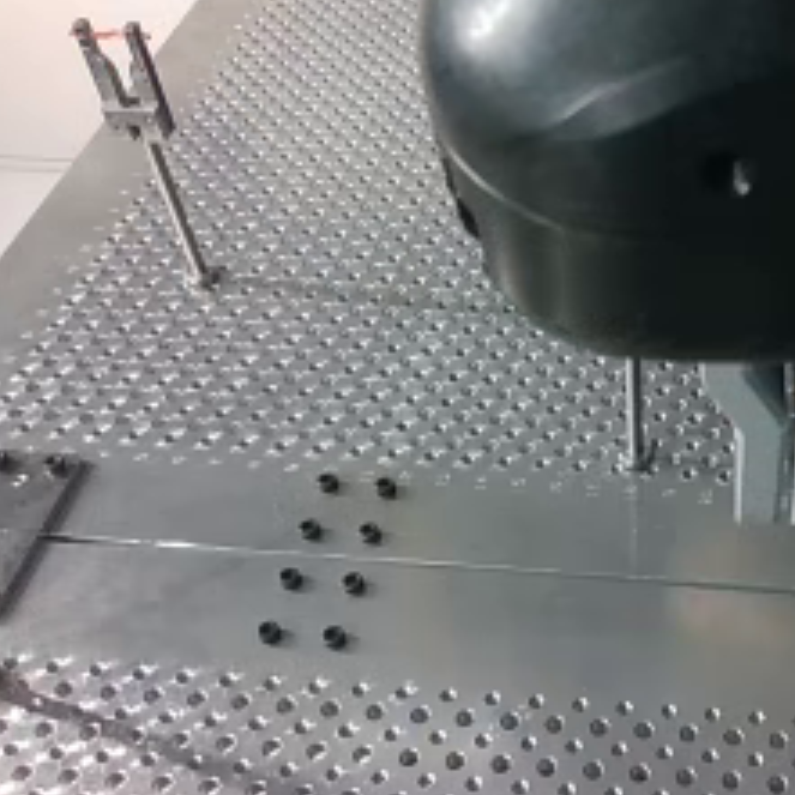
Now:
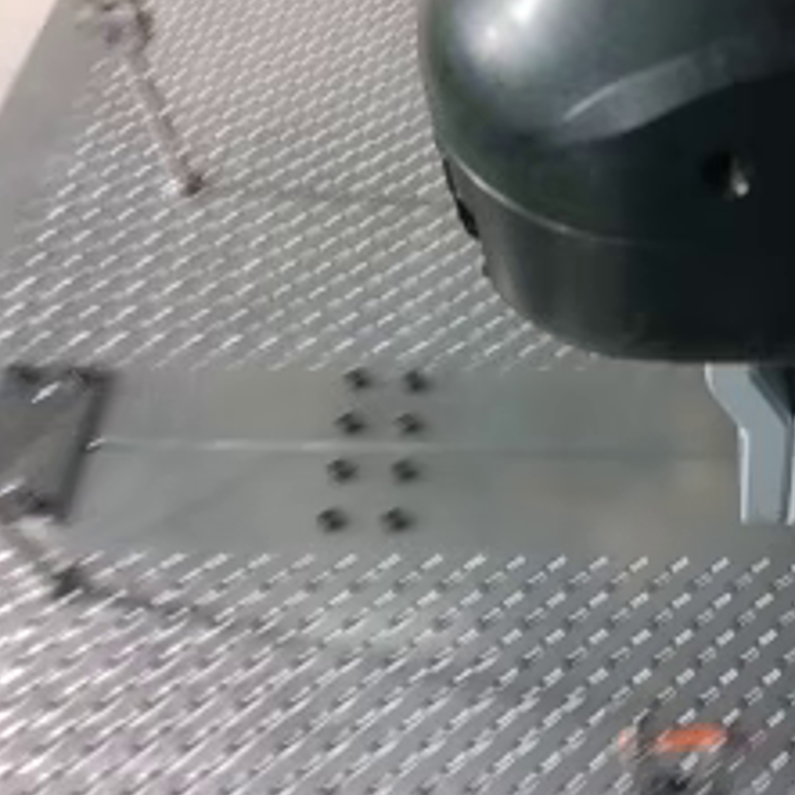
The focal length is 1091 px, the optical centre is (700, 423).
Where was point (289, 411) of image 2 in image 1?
[255, 513]
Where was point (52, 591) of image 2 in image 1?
out of view
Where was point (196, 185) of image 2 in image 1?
[215, 276]
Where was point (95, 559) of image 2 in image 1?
[25, 660]
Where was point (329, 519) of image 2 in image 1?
[270, 632]
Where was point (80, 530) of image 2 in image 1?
[17, 629]
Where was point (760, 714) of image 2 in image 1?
out of view
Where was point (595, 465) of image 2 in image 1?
[556, 589]
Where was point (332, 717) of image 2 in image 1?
out of view
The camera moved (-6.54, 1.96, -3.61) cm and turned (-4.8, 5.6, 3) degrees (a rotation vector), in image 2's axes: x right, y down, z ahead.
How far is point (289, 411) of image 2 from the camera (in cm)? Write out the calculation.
Match in image 1: (255, 513)
Lens distortion: small
With the camera's turn undone = (255, 513) rotated by (4.8, -5.6, -3) degrees = (131, 450)
Disparity in x = 131 - 289 = -158 px
Pixels from centre = 131 - 700 = -569 px
Depth = (focal length * move right - pixels from centre * move ahead) / disparity = (1091 * (-6.54) - (-569) * (-3.61)) / (-158) = (-7135.14 - 2054.09) / (-158) = -9189.23 / (-158) = 58.2 cm
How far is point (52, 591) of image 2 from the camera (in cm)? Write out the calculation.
Match in image 1: out of view, so can't triangulate
Depth ≈ 50.6 cm
